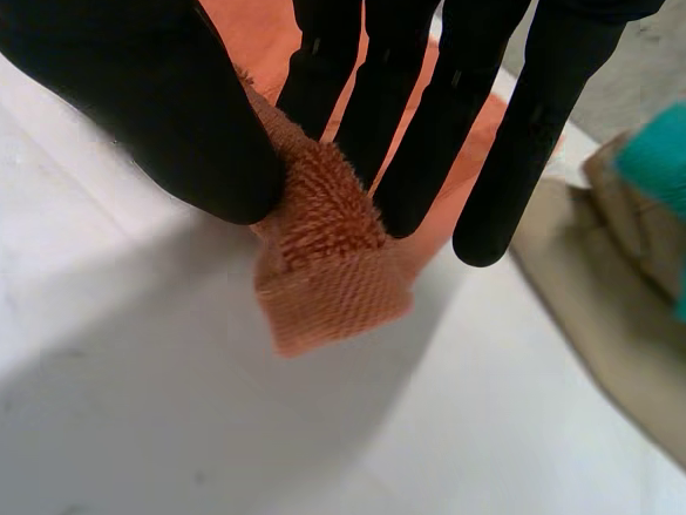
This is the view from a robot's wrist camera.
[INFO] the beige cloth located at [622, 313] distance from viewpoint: 0.21 m
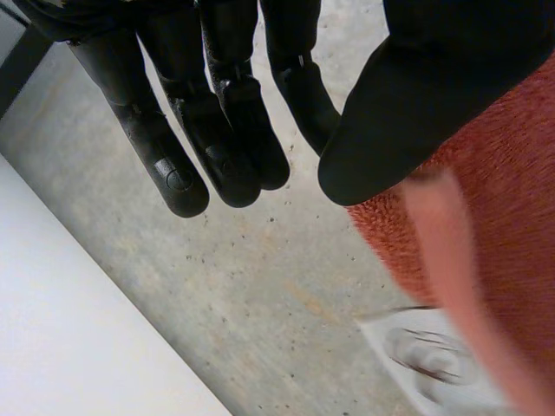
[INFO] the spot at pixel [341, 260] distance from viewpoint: 0.52 m
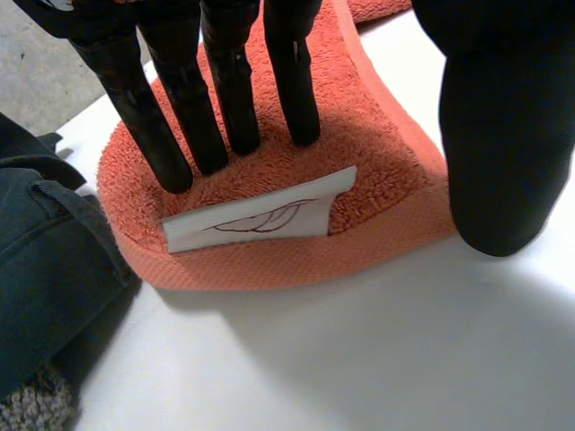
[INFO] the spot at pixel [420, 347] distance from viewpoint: 0.09 m
